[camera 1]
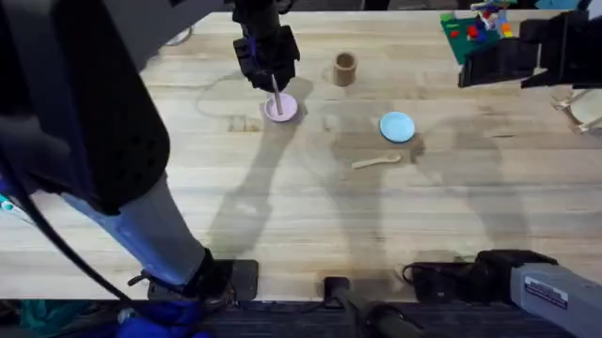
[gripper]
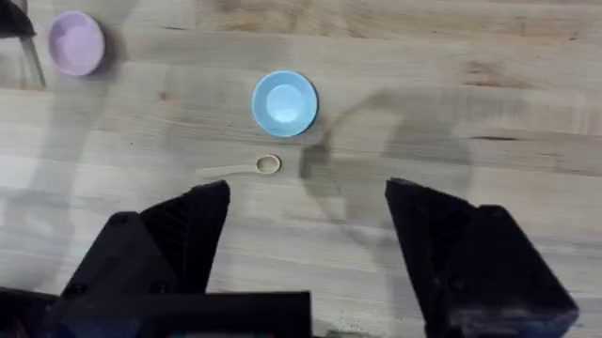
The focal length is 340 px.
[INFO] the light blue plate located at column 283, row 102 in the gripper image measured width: 3.2 inches
